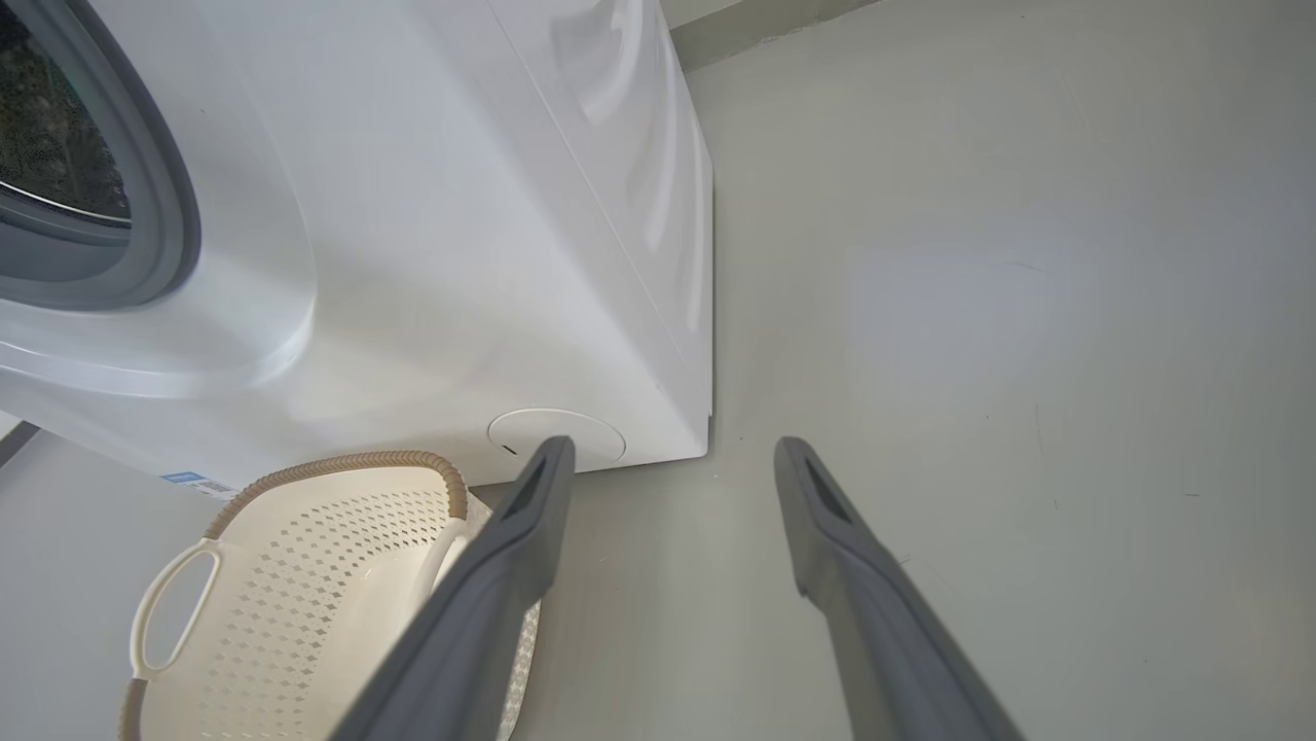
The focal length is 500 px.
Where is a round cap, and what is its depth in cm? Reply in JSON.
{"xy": [591, 437], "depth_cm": 38.7}
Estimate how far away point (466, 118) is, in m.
0.185
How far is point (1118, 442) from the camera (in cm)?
32.1
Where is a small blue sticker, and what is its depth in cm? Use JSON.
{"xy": [183, 478], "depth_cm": 50.2}
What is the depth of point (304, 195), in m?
0.215
